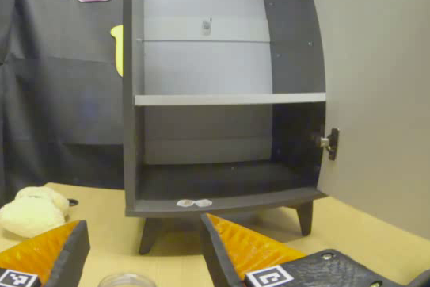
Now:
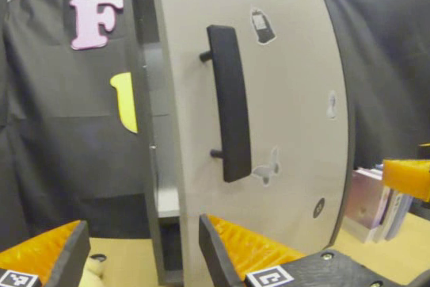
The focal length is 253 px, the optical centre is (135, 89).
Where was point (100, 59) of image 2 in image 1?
[103, 12]
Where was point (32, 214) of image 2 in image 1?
[12, 157]
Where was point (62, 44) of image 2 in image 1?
out of view
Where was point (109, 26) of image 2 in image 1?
out of view
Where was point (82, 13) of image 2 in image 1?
out of view
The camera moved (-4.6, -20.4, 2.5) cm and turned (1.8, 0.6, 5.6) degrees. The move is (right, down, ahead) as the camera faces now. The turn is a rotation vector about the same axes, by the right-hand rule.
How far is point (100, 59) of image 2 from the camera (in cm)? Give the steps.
Match in image 1: (103, 12)
Lens distortion: too large to triangulate
Depth ~ 106.2 cm
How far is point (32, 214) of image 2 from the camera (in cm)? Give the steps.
Match in image 1: (12, 157)
Lens distortion: too large to triangulate
Depth ~ 94.4 cm
